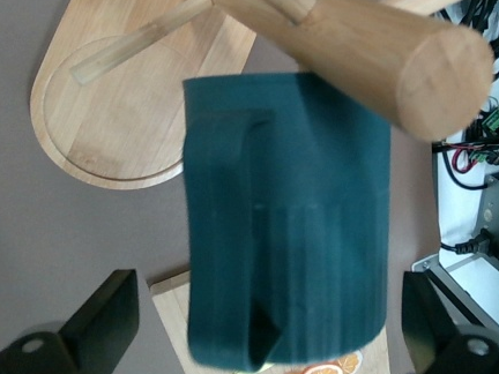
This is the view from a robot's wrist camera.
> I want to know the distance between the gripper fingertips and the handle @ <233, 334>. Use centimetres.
4.0
